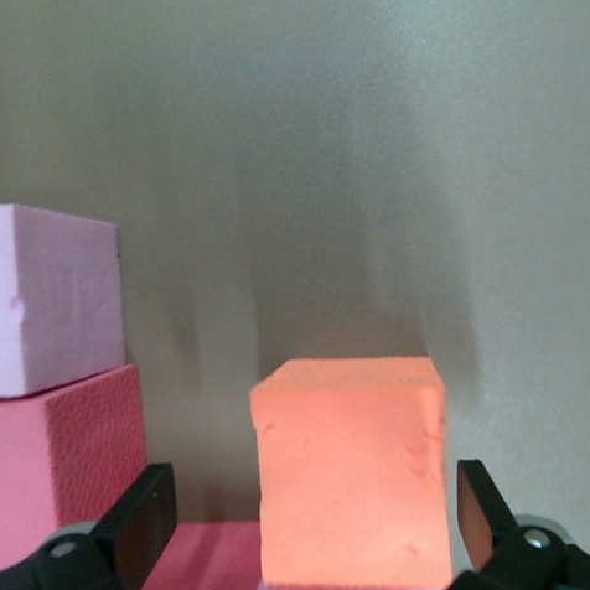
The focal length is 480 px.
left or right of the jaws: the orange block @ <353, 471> right
